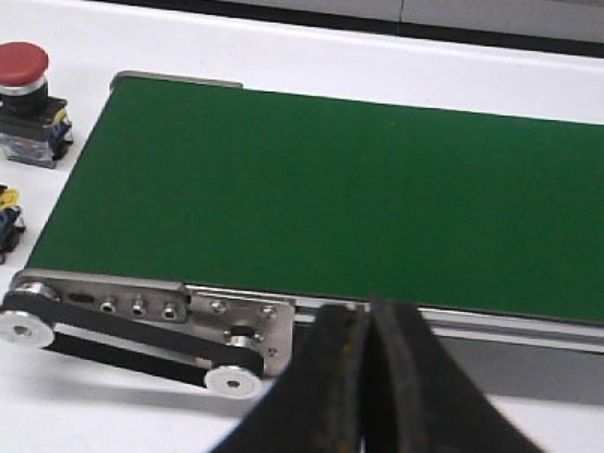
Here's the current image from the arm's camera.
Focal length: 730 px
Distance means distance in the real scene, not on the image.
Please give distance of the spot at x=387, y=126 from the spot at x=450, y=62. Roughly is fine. ~188 mm
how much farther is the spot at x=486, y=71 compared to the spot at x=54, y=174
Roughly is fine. 88 mm.
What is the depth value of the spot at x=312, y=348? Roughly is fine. Depth: 101 mm.
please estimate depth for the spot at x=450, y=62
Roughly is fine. 585 mm from the camera.
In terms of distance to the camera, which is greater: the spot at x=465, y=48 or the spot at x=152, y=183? I'd go with the spot at x=465, y=48.
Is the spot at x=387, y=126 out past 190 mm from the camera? yes
